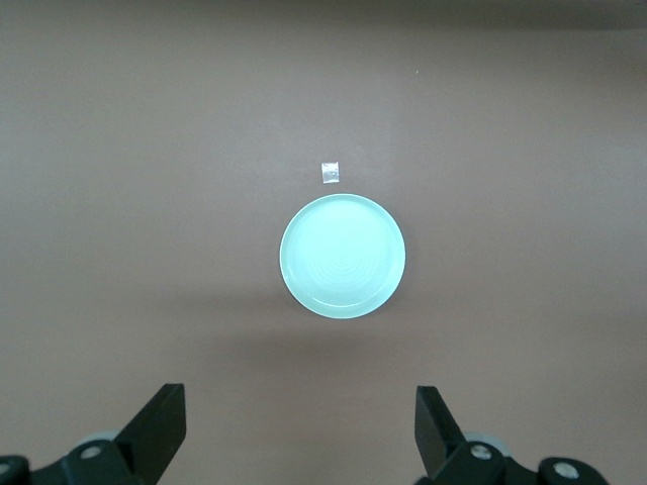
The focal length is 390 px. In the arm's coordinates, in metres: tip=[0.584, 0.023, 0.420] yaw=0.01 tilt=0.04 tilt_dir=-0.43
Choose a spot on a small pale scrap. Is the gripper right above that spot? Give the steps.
Small pale scrap: at (329, 172)
Where the gripper would land: (308, 258)
Error right in the picture ≈ 0.033 m
Error up in the picture ≈ 0.127 m
Picture right, in the arm's axes = (cos(yaw), sin(yaw)) = (cos(0.01), sin(0.01)) = (1.000, 0.010)
Picture up, in the arm's axes = (-sin(yaw), cos(yaw)) = (-0.010, 1.000)
Move = error right * picture right + error up * picture up = 0.033 * (1.000, 0.010) + 0.127 * (-0.010, 1.000) = (0.032, 0.127) m
New position = tip + move = (0.584, 0.023) + (0.032, 0.127) = (0.616, 0.150) m
Length of the move = sqrt(0.032^2 + 0.127^2) = 0.131 m
Lined up (within 0.02 m)? 0.131 >= 0.02, so no
